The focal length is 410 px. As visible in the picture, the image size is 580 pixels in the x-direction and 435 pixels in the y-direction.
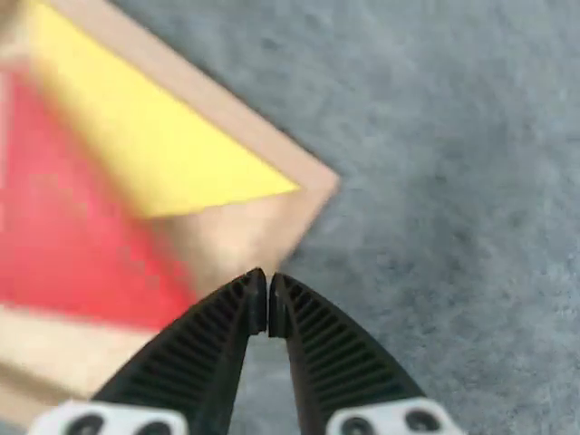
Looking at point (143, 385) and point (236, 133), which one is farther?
point (236, 133)

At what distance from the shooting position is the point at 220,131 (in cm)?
14.3

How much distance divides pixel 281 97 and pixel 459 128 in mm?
73

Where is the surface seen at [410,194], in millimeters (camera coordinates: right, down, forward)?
(50, -7, 164)

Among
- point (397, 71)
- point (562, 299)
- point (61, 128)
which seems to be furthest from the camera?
point (562, 299)

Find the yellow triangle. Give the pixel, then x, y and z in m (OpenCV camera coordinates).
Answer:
(154, 146), at (-0.044, -0.022, 0.139)

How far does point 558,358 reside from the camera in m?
0.19

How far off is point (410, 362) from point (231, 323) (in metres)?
0.10

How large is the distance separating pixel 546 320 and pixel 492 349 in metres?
0.03

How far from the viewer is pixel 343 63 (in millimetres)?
150

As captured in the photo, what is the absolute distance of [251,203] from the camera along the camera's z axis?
15.0 centimetres

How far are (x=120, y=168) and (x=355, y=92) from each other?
8.8 centimetres

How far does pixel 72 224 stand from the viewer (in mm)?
133

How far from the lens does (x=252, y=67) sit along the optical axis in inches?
5.64

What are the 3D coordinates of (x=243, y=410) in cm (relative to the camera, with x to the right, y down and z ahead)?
(-1.7, 7.7, 16.1)

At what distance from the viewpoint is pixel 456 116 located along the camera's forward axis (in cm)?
16.3

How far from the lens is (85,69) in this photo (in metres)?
0.13

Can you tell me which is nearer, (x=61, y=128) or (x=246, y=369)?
(x=61, y=128)
